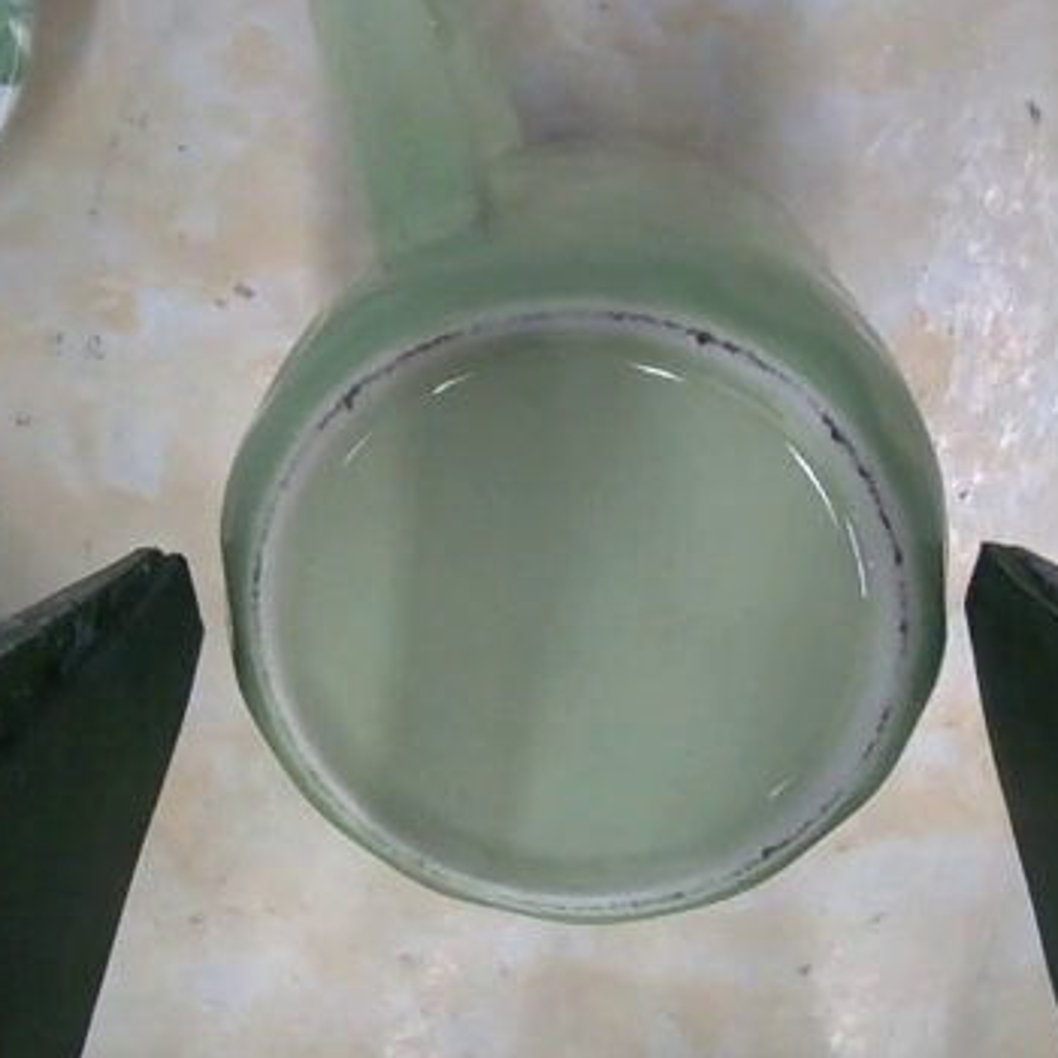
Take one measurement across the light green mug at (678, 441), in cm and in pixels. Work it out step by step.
Real size: about 6.8 cm
Opposite edges: (277, 381), (938, 481)
Size in pixels = sqrt((938 - 277)^2 + (481 - 381)^2) = 669 px
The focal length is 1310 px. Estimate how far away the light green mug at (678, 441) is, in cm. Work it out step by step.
Depth = focal length * real size / size in pixels = 1310 * 6.8 / 669 = 13.3 cm
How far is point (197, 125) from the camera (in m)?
0.213
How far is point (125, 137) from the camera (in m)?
0.213
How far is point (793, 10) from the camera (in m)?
0.206
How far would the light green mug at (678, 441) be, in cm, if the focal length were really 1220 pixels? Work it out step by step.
Depth = focal length * real size / size in pixels = 1220 * 6.8 / 669 = 12.4 cm
